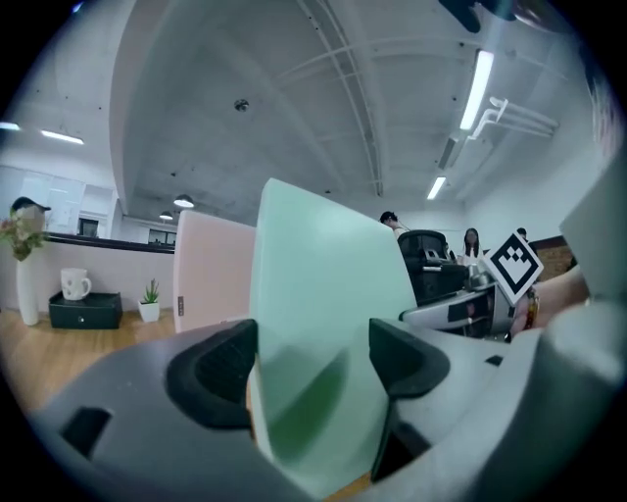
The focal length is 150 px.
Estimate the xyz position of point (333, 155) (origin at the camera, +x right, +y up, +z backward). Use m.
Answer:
(0.481, 2.307, -3.292)

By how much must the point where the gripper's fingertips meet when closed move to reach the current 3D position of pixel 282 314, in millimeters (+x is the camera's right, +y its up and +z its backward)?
(-28, 12, 23)

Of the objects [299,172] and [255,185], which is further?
[255,185]

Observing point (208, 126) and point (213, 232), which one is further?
point (208, 126)

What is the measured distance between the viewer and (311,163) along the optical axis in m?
3.545

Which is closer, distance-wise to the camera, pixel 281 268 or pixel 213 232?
pixel 281 268

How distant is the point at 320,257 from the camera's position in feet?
0.374

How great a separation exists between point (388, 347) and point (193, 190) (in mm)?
5917

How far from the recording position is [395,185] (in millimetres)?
4229

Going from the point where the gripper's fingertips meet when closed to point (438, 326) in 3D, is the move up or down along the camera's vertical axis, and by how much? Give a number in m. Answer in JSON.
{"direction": "down", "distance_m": 0.031}

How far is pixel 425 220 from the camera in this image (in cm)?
416.0

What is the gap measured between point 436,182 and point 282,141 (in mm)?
3719

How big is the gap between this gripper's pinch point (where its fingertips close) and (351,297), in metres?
0.026

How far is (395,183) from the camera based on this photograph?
4.129 metres

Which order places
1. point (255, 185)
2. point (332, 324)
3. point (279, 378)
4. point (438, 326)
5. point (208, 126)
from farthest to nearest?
point (255, 185) → point (208, 126) → point (438, 326) → point (332, 324) → point (279, 378)

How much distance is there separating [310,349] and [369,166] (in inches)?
160.18

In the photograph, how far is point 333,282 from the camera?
110mm

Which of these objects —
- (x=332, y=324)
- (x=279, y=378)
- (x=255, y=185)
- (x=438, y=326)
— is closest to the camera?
(x=279, y=378)

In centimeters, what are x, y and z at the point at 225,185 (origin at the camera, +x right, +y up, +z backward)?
(-287.0, 204.1, -418.3)

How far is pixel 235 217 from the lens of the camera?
592.3 cm

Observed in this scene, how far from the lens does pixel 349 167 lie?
367.2 cm

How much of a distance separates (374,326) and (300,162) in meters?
4.158

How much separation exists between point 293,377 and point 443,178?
424.3 cm

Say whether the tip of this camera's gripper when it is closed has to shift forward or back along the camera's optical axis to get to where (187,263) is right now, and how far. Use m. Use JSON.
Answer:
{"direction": "forward", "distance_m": 0.087}

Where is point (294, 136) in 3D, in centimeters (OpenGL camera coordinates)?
(-42.0, 238.2, -269.7)

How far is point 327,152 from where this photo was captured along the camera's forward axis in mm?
3208

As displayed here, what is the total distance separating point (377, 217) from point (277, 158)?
12.064 feet
